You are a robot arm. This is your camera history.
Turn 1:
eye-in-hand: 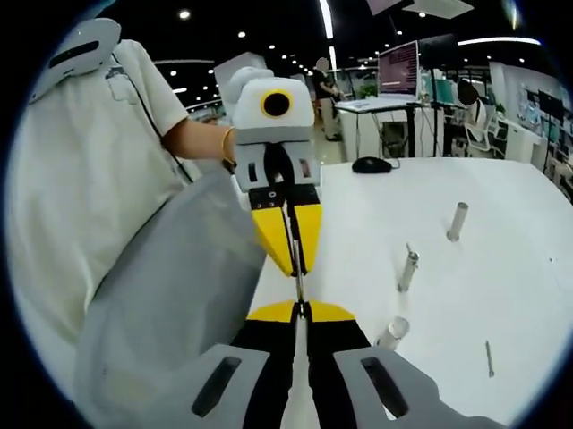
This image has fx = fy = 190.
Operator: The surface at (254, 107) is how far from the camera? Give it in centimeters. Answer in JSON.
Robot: {"answer_cm": 13.9}
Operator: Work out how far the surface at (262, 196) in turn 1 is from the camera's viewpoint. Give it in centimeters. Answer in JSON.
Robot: {"answer_cm": 13.6}
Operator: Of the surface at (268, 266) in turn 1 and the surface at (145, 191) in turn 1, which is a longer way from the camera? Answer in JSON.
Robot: {"answer": "surface at (268, 266) in turn 1"}
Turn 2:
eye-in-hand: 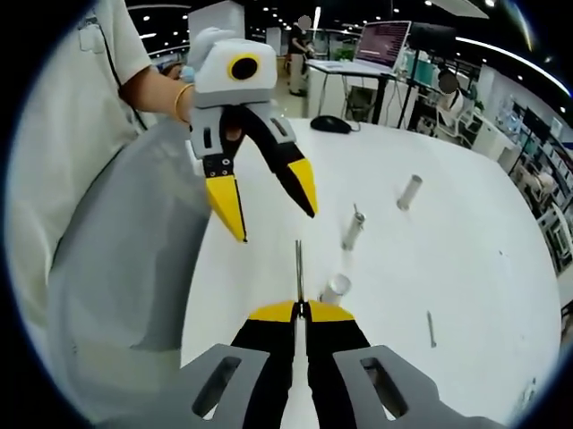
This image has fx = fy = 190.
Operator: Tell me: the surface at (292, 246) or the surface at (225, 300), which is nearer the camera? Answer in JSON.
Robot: {"answer": "surface at (225, 300)"}
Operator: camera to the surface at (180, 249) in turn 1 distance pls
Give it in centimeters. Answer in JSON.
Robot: {"answer_cm": 22.6}
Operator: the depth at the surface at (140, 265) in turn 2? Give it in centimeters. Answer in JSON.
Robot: {"answer_cm": 18.3}
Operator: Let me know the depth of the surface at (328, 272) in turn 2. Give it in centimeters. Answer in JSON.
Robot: {"answer_cm": 22.4}
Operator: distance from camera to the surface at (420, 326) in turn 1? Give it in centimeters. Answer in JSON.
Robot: {"answer_cm": 15.6}
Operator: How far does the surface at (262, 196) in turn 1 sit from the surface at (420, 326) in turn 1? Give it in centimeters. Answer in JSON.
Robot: {"answer_cm": 21.9}
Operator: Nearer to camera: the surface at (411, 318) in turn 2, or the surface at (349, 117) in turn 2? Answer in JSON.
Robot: {"answer": "surface at (411, 318) in turn 2"}
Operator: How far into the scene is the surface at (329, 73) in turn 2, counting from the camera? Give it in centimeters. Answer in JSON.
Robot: {"answer_cm": 44.2}
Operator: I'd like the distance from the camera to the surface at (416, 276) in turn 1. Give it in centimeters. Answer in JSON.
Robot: {"answer_cm": 21.0}
